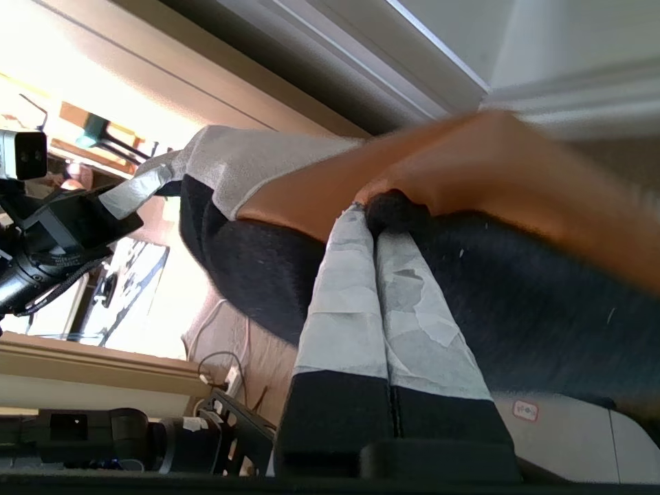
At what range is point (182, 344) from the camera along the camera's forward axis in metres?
2.42

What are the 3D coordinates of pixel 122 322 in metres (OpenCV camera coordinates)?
(-1.707, 0.620, 3.640)

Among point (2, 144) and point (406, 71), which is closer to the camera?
point (2, 144)

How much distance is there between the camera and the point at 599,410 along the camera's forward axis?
1.746ft

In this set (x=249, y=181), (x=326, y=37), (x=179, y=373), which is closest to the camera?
(x=249, y=181)

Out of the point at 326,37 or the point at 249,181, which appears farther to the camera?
the point at 326,37

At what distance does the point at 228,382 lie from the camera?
181.9 cm

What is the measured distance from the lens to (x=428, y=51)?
88.7cm

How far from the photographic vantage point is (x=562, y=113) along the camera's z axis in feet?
2.74

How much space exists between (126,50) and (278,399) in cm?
117.5

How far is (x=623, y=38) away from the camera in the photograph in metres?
0.77

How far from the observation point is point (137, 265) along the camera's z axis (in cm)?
384.7

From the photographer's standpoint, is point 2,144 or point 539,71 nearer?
point 2,144

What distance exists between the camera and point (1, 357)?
143.4 cm

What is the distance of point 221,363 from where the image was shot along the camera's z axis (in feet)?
6.36

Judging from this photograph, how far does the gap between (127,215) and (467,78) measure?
812 mm

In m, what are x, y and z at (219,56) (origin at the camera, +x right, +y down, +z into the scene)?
(-0.200, -0.348, 0.809)

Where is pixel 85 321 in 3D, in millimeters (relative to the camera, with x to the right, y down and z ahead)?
(-2604, 790, 4714)

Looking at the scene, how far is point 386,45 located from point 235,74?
0.29m

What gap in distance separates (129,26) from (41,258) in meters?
0.54

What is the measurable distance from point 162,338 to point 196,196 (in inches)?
103.66

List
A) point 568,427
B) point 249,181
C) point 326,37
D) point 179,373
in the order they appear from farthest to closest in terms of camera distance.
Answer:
1. point 179,373
2. point 326,37
3. point 568,427
4. point 249,181

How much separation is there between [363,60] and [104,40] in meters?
0.47
